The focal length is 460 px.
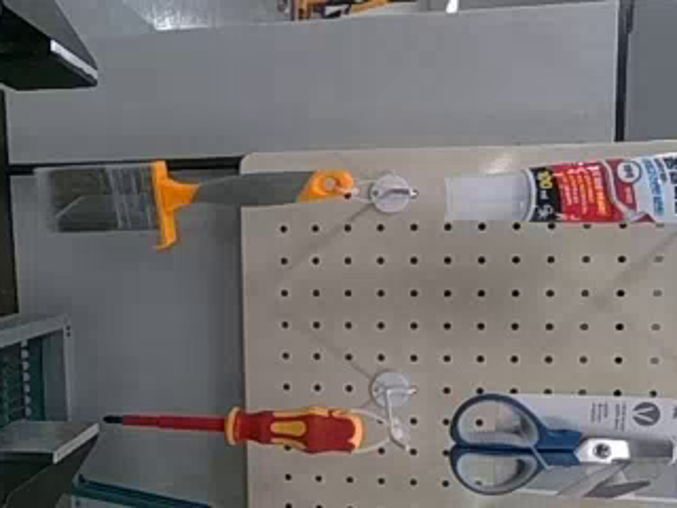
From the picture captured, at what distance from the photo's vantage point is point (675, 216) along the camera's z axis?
29.6 centimetres

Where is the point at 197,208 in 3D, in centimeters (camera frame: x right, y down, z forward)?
(-13.9, -4.5, 44.8)

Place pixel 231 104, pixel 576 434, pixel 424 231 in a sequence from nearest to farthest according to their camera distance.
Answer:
pixel 576 434, pixel 424 231, pixel 231 104

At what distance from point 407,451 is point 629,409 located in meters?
0.18

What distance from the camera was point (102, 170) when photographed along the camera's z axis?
326 mm

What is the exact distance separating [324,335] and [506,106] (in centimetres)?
26.4

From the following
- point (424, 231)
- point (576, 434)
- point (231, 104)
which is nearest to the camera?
point (576, 434)

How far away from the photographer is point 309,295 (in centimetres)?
41.5

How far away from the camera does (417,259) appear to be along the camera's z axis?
1.331 feet

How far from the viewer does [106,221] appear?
333mm

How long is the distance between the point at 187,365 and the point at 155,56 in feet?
1.02

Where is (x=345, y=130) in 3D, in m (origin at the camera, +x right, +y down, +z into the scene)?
(0.006, -0.116, 0.432)

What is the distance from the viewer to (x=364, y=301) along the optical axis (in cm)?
41.1

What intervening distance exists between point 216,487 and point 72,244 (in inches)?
11.57

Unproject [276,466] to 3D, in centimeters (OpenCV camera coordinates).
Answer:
(-5.9, 20.0, 42.6)

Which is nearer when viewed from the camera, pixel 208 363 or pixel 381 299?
pixel 381 299

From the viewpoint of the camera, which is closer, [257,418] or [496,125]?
[257,418]

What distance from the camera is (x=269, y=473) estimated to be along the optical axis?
1.400 feet

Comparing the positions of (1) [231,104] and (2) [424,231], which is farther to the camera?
(1) [231,104]

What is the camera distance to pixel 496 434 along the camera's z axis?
12.67 inches

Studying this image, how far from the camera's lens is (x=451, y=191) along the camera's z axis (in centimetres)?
30.5

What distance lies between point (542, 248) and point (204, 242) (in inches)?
12.27

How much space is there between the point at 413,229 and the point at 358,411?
171 millimetres
